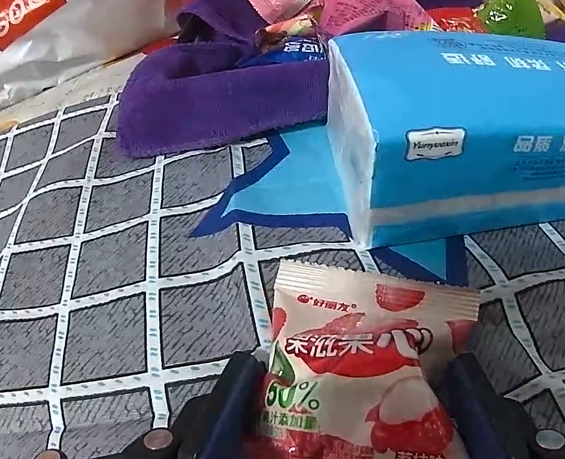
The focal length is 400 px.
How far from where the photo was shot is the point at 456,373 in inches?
3.51

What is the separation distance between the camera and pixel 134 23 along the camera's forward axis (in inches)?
13.13

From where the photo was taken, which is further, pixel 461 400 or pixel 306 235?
pixel 306 235

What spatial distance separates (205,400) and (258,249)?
7.3 cm

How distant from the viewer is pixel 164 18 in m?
0.355

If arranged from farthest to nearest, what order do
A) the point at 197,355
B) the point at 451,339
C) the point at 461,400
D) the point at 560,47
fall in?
1. the point at 560,47
2. the point at 197,355
3. the point at 451,339
4. the point at 461,400

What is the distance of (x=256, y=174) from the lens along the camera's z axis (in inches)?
7.31

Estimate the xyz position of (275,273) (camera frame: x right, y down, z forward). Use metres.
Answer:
(-0.003, 0.016, 0.144)

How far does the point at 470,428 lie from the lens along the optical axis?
3.01 inches

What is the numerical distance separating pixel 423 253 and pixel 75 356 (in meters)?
0.138

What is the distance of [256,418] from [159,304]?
0.063m

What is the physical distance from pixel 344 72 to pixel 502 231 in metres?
0.091

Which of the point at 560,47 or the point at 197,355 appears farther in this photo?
the point at 560,47

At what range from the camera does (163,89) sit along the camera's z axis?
18.9 centimetres

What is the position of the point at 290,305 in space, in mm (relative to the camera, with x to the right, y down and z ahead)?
(2, 23, 121)

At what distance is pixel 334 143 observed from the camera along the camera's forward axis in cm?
18.4

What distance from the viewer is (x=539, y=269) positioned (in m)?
0.130
